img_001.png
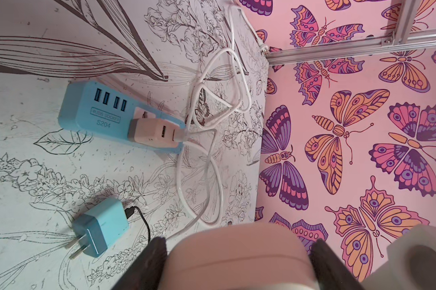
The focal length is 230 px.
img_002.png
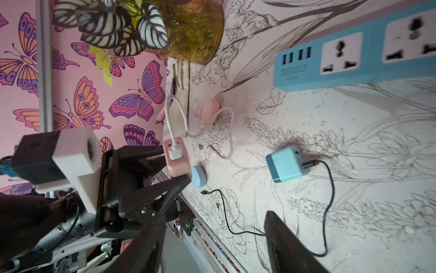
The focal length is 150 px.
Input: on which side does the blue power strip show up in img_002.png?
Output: right
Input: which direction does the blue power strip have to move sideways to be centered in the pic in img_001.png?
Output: right
